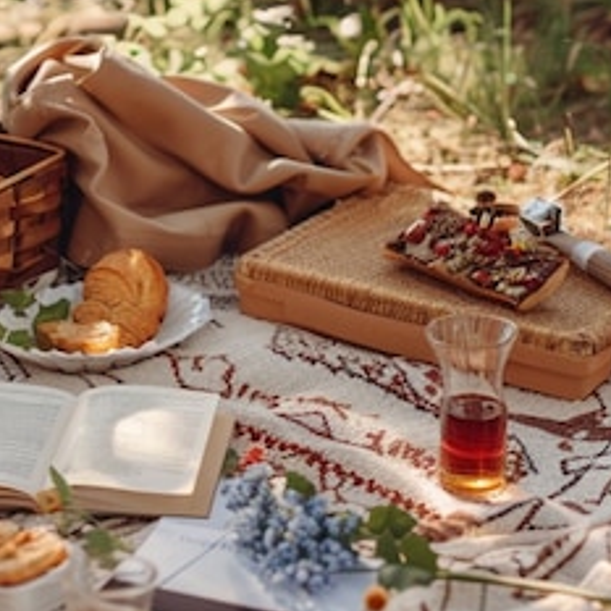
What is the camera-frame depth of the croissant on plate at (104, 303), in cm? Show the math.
Edges: (38, 322), (162, 322)
Actual span parallel to the image plane: about 25.9 cm
Span in the image = 162 - 38 = 124 px
Focal length: about 1870 px
Distance = focal length * actual span / span in the image = 1870 * 25.9 / 124 = 390.6 cm
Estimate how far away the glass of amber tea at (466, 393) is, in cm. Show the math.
Edges: (473, 312), (459, 495)
Actual span parallel to the image plane: about 31.9 cm
Span in the image = sqrt((473 - 459)^2 + (495 - 312)^2) = 184 px
Distance = focal length * actual span / span in the image = 1870 * 31.9 / 184 = 324.2 cm
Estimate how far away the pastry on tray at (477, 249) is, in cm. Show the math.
Edges: (411, 221), (559, 283)
Actual span parallel to the image plane: about 33.2 cm
Span in the image = sqrt((559 - 411)^2 + (283 - 221)^2) = 160 px
Distance = focal length * actual span / span in the image = 1870 * 33.2 / 160 = 388.0 cm
